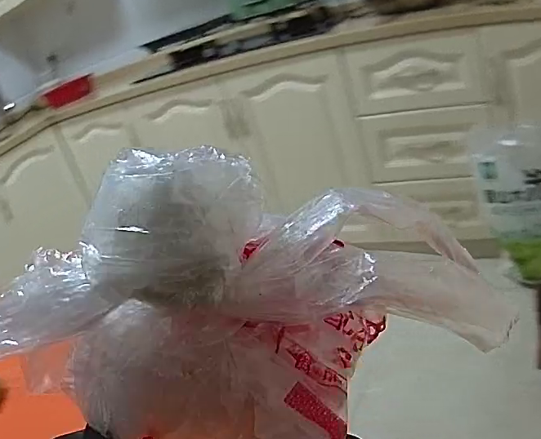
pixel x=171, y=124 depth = 175.5 cm.
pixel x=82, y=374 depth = 8.8 cm.
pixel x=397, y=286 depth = 9.7 cm.
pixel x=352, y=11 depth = 160.1 cm.
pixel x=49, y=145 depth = 194.2 cm.
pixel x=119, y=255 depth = 9.0 cm.
